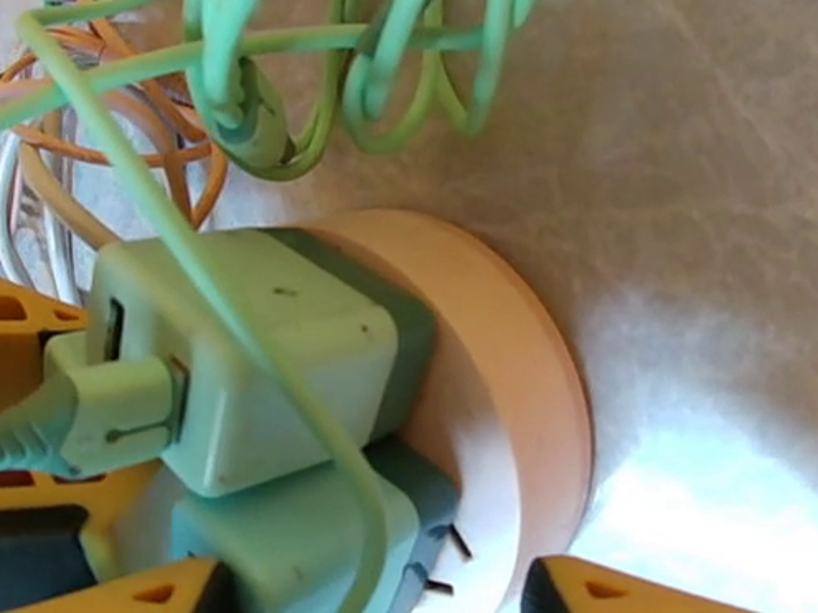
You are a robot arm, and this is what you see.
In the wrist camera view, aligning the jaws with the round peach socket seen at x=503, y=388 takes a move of 0.019 m right and 0.006 m up.
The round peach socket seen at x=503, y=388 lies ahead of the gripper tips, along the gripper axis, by 0.032 m.
